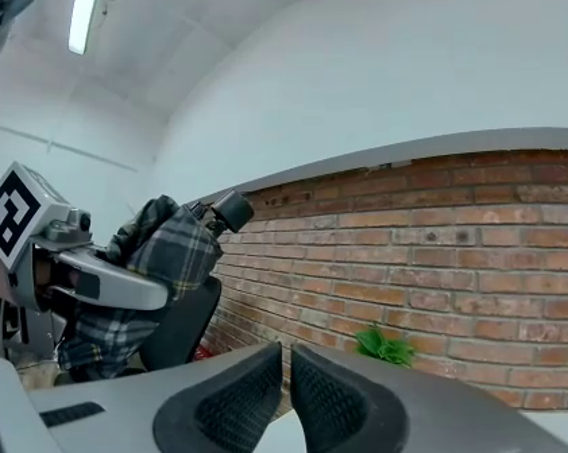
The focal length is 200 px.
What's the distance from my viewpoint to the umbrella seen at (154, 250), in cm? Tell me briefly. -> 16.5 cm or so.
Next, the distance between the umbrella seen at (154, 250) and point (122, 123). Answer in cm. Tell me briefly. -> About 346.2 cm, straight-line.
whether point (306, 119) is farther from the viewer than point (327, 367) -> Yep
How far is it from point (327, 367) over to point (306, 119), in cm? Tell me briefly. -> The distance is about 81.4 cm.
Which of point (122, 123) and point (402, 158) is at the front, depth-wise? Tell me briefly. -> Should be point (402, 158).
